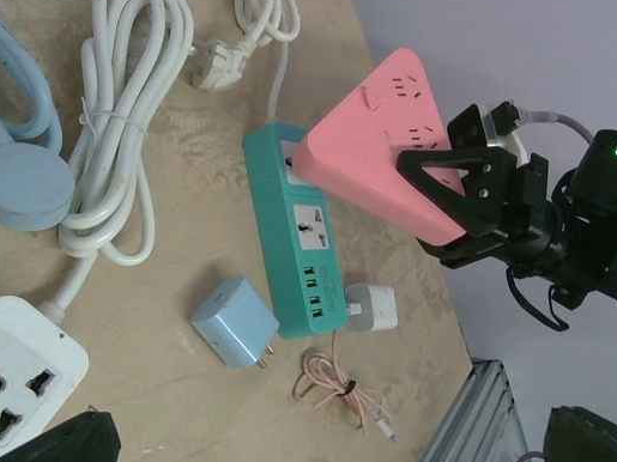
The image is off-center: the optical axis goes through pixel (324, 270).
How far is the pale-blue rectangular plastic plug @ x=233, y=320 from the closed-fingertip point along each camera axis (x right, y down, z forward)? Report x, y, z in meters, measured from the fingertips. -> -0.056, -0.004, 0.186
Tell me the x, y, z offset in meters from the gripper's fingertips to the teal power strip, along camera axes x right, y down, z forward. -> -0.025, -0.079, 0.245
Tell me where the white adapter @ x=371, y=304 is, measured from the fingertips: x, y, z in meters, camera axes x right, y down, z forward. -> 0.040, -0.005, 0.310
